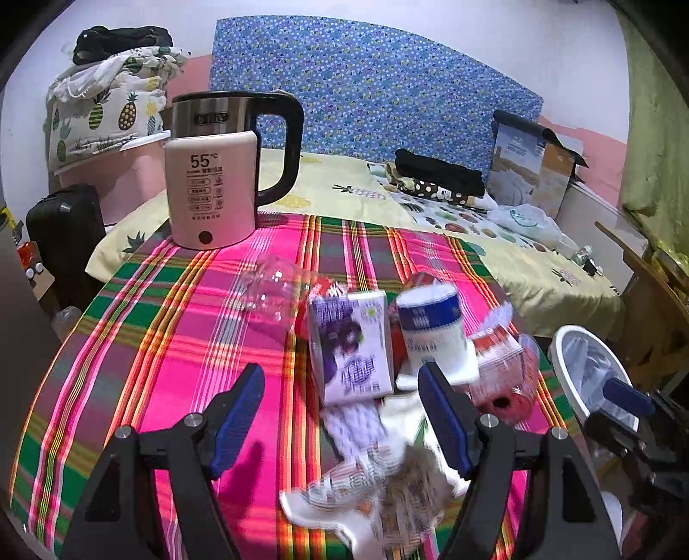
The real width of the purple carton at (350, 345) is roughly 2.1 inches.
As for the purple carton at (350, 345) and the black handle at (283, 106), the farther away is the black handle.
